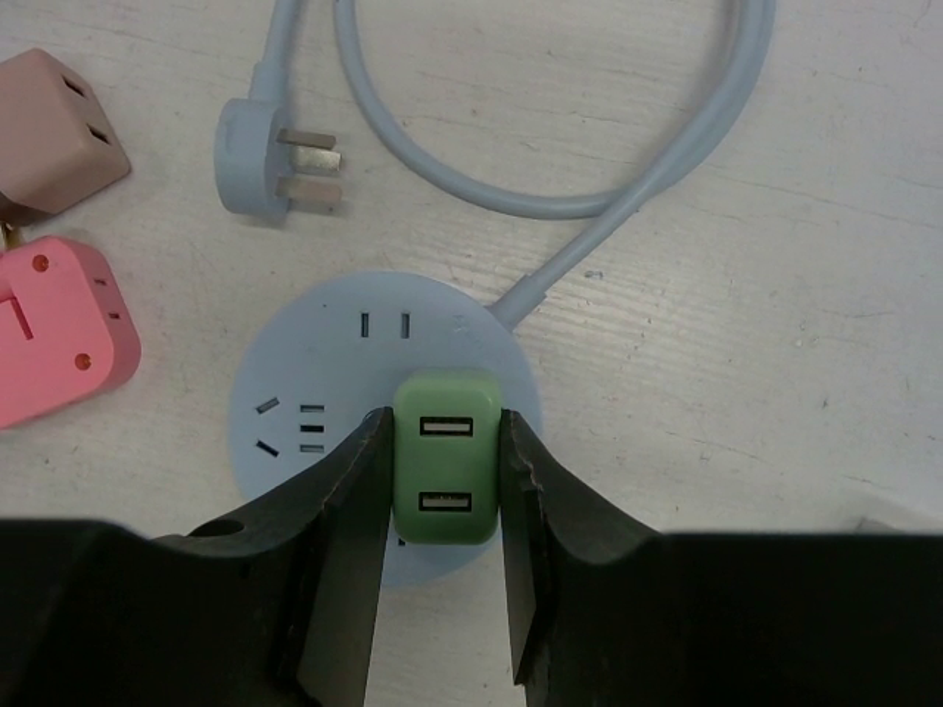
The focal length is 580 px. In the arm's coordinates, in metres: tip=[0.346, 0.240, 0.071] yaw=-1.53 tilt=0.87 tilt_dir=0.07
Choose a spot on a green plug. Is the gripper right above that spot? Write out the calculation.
Green plug: pixel (444, 470)
Where the gripper would land: (447, 426)
Error right in the picture ≈ 0.000 m
Error up in the picture ≈ -0.009 m
Picture right, in the arm's axes = (cos(yaw), sin(yaw)) = (cos(-1.53), sin(-1.53)) = (0.041, -0.999)
Picture up, in the arm's axes = (-sin(yaw), cos(yaw)) = (0.999, 0.041)
Move = error right * picture right + error up * picture up = 0.000 * (0.041, -0.999) + (-0.009) * (0.999, 0.041) = (-0.009, 0.000) m
Target = tip + move = (0.346, 0.240) + (-0.009, 0.000) = (0.337, 0.240) m
Distance to move = sqrt((-0.009)^2 + 0.000^2) = 0.009 m
Lined up (within 0.02 m)? 0.009 < 0.02, so yes
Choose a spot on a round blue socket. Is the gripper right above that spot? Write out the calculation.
Round blue socket: pixel (316, 368)
Where the gripper would land: (447, 426)
Error right in the picture ≈ -0.043 m
Error up in the picture ≈ 0.014 m
Picture right, in the arm's axes = (cos(yaw), sin(yaw)) = (cos(-1.53), sin(-1.53)) = (0.041, -0.999)
Picture up, in the arm's axes = (-sin(yaw), cos(yaw)) = (0.999, 0.041)
Move = error right * picture right + error up * picture up = -0.043 * (0.041, -0.999) + 0.014 * (0.999, 0.041) = (0.012, 0.044) m
Target = tip + move = (0.346, 0.240) + (0.012, 0.044) = (0.358, 0.284) m
Distance to move = sqrt(0.012^2 + 0.044^2) = 0.046 m
Lined up (within 0.02 m)? 0.046 >= 0.02, so no
